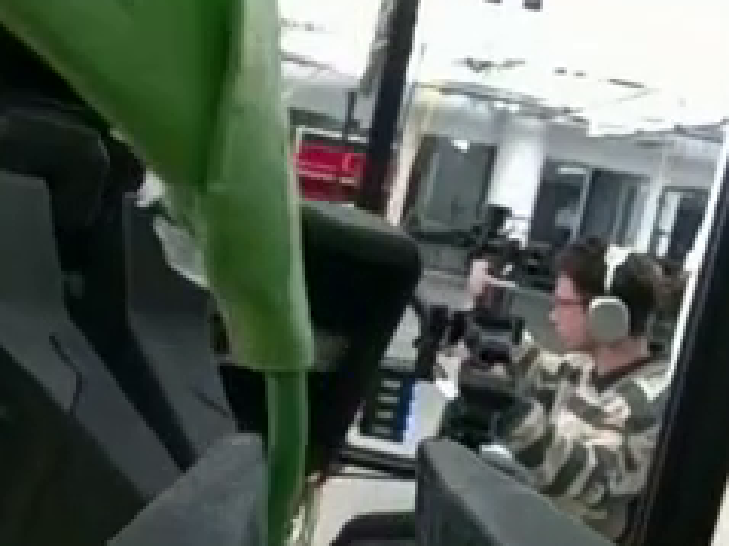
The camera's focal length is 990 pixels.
Estimate the extra distance from the camera to the spot at (4,147) compared with the spot at (239,541).
Approx. 9 cm.
Which lies at the greater depth: the spot at (727,358) or the spot at (1,480)?
The spot at (727,358).
Can you tell how much farther the camera is from the spot at (669,160) than from the spot at (373,276)?
Approx. 459 cm.
What is the distance between the camera and the spot at (309,266)?
Approx. 22 cm.
How far is the spot at (239,541) located from the spot at (373,276)?
Approx. 15 cm.
